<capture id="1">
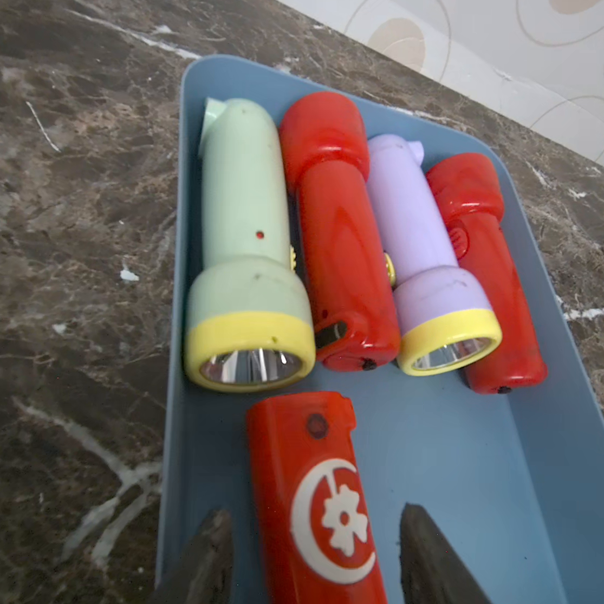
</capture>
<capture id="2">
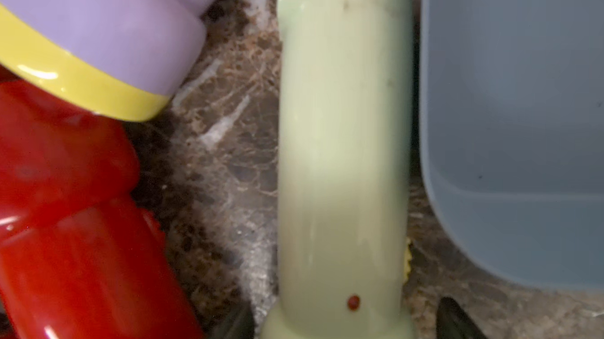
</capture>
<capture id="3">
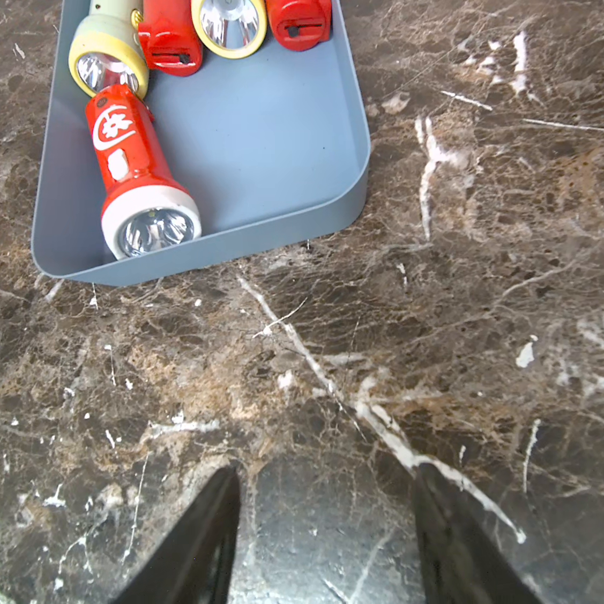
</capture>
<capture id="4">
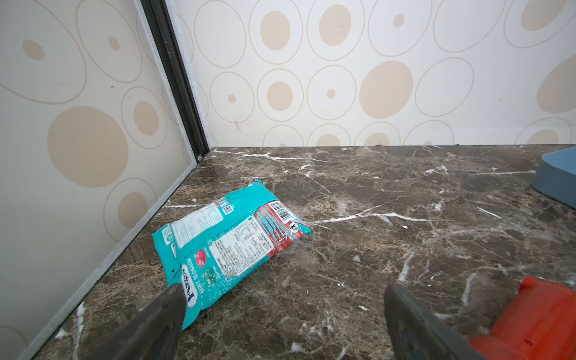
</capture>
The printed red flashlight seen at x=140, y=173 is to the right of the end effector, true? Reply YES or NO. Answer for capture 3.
NO
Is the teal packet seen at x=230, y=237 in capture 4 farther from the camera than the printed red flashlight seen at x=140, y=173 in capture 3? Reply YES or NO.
YES
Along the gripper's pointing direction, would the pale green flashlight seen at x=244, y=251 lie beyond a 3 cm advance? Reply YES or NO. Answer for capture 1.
YES
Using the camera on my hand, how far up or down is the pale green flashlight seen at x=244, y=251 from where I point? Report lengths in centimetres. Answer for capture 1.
up: 5.0
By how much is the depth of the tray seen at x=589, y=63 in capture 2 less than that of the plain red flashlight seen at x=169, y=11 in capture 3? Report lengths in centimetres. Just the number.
13.1
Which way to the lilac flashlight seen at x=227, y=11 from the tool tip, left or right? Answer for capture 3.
left
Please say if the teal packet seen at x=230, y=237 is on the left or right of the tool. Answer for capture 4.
left
